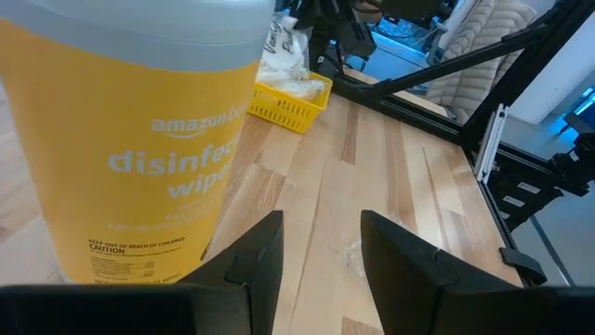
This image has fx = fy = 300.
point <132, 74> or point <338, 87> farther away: point <338, 87>
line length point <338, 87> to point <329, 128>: 14.7 cm
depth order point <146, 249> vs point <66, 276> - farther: point <66, 276>
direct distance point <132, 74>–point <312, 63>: 50.0 cm
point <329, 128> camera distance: 49.2 cm
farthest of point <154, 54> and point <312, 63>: point <312, 63>
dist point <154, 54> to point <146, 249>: 11.5 cm
